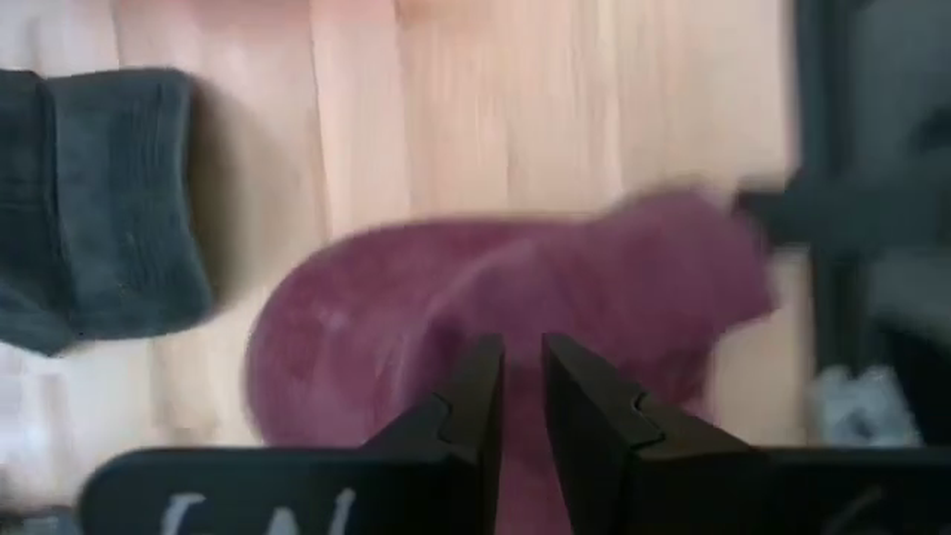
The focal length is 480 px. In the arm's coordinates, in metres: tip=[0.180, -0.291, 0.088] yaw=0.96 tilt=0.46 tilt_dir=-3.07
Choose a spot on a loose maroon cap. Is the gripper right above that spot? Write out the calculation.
Loose maroon cap: at (491, 299)
Spot straight below the gripper: (576, 315)
Gap right in the image ≈ -0.021 m
Gap up in the image ≈ 0.010 m
Image right, in the arm's axes = (cos(yaw), sin(yaw)) = (cos(0.96), sin(0.96)) = (0.574, 0.819)
Image up, in the arm's axes = (-sin(yaw), cos(yaw)) = (-0.819, 0.574)
Move = gap right · image right + gap up · image up = -0.021 · (0.574, 0.819) + 0.010 · (-0.819, 0.574) = (-0.020, -0.011) m
New position = tip + move = (0.180, -0.291) + (-0.020, -0.011) = (0.160, -0.302) m
Length of the move = √((-0.020)² + (-0.011)²) = 0.023 m
Lined up (within 0.02 m)? 0.023 ≥ 0.02, so no
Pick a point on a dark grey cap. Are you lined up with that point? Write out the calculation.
Dark grey cap: at (97, 223)
Spot straight below the gripper: (576, 315)
Gap right in the image ≈ -0.231 m
Gap up in the image ≈ 0.044 m
Image right, in the arm's axes = (cos(yaw), sin(yaw)) = (cos(0.96), sin(0.96)) = (0.574, 0.819)
Image up, in the arm's axes = (-sin(yaw), cos(yaw)) = (-0.819, 0.574)
Move = gap right · image right + gap up · image up = -0.231 · (0.574, 0.819) + 0.044 · (-0.819, 0.574) = (-0.169, -0.164) m
New position = tip + move = (0.180, -0.291) + (-0.169, -0.164) = (0.011, -0.455) m
Length of the move = √((-0.169)² + (-0.164)²) = 0.235 m
Lined up (within 0.02 m)? 0.235 ≥ 0.02, so no
